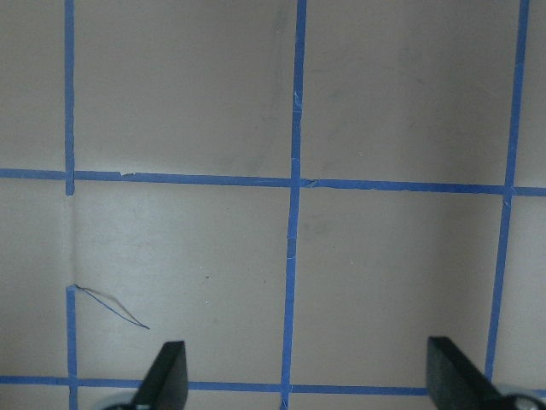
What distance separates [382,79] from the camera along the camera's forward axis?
426mm

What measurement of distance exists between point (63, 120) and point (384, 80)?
1.139 ft

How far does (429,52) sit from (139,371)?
0.481m

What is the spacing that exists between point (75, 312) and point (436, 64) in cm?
48.5

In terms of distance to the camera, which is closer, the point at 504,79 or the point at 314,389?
the point at 504,79

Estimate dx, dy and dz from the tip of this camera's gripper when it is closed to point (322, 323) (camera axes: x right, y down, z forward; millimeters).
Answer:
(44, 78, 297)

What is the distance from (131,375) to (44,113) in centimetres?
31.0

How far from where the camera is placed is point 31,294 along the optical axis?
0.448 metres

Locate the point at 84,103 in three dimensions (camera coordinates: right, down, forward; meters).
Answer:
(-0.203, -0.108, 0.424)

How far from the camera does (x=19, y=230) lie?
44.0 cm

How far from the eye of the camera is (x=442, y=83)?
0.427 m

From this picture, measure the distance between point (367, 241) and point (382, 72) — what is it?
0.185m

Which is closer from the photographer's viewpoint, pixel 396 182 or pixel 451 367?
pixel 451 367

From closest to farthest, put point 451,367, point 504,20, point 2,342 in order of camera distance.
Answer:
1. point 451,367
2. point 504,20
3. point 2,342

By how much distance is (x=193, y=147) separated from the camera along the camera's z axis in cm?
43.1

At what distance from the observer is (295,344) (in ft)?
1.508

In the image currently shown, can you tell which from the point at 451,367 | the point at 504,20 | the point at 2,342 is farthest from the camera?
the point at 2,342

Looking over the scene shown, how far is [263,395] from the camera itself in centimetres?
46.6

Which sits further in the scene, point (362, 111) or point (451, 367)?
point (362, 111)

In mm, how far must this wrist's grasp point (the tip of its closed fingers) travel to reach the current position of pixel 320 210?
289

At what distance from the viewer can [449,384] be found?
126mm

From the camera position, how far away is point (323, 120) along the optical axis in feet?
1.411

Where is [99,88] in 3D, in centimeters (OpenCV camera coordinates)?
(-18.7, -12.4, 42.3)

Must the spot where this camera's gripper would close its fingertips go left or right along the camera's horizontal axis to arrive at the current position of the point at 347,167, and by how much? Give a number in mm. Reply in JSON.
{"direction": "right", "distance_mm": 68}

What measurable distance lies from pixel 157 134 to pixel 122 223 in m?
0.106

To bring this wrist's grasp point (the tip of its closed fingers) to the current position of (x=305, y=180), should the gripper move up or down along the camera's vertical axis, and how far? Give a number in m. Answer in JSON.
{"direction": "up", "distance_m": 0.085}

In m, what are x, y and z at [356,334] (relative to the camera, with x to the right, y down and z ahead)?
(0.094, 0.150, 0.459)
